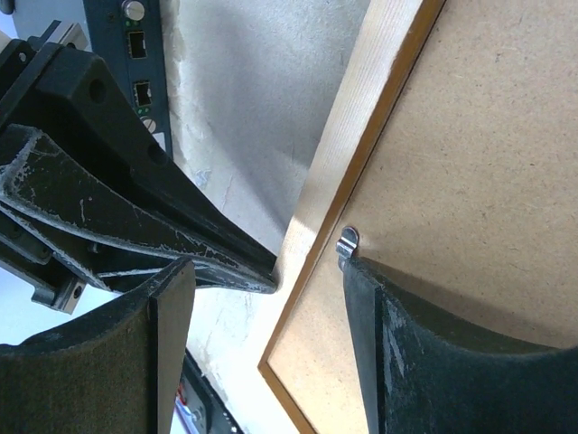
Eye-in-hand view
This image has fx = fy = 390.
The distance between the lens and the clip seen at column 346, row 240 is 153 mm.
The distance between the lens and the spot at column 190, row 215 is 157 mm.
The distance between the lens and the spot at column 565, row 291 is 100 mm.
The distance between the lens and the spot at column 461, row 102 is 104 mm.
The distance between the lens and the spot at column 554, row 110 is 89 mm.
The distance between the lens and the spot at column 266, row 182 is 201 mm.
